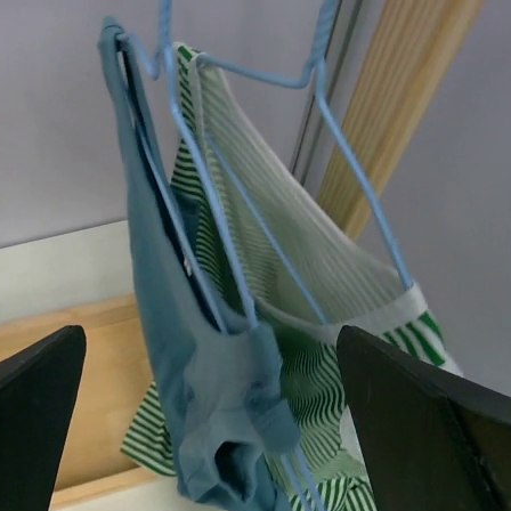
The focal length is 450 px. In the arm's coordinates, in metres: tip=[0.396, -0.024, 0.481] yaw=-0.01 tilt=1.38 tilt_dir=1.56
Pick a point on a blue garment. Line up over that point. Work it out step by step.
Blue garment: at (228, 415)
Spot straight below the gripper: (207, 434)
Gap right in the picture ≈ 0.013 m
Gap up in the picture ≈ 0.000 m
Picture right, in the arm's axes = (cos(yaw), sin(yaw)) = (cos(-0.01), sin(-0.01)) = (1.000, -0.010)
Picture up, in the arm's axes = (-sin(yaw), cos(yaw)) = (0.010, 1.000)
Move = gap right · picture right + gap up · picture up = 0.013 · (1.000, -0.010) + 0.000 · (0.010, 1.000) = (0.013, 0.000) m
New position = tip + move = (0.396, -0.024) + (0.013, 0.000) = (0.409, -0.024) m
Distance to move = √(0.013² + 0.000²) = 0.013 m
Lined up before moving (within 0.02 m)? 0.013 < 0.02, so yes
